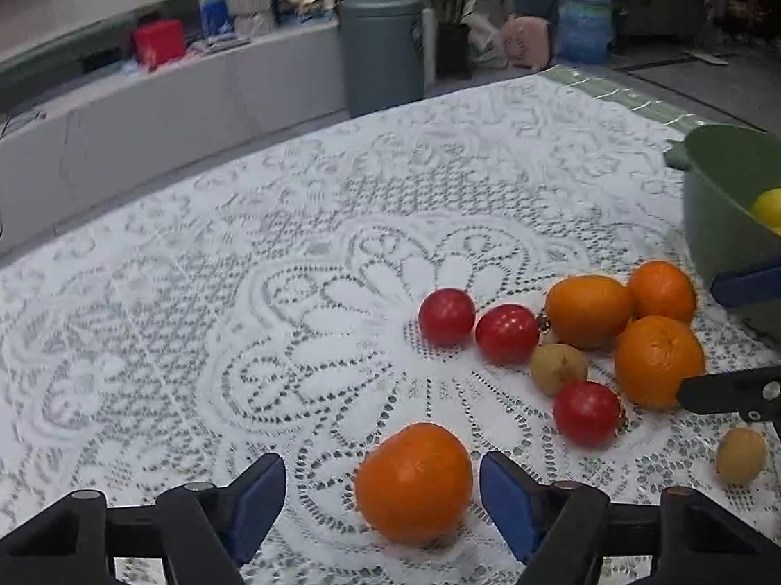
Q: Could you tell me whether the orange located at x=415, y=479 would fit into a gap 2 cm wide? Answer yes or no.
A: no
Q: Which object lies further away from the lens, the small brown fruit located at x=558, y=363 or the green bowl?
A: the green bowl
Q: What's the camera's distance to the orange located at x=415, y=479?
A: 17.6 cm
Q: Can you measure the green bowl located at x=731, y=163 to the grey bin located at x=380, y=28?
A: 126.5 cm
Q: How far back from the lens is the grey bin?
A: 129.6 cm
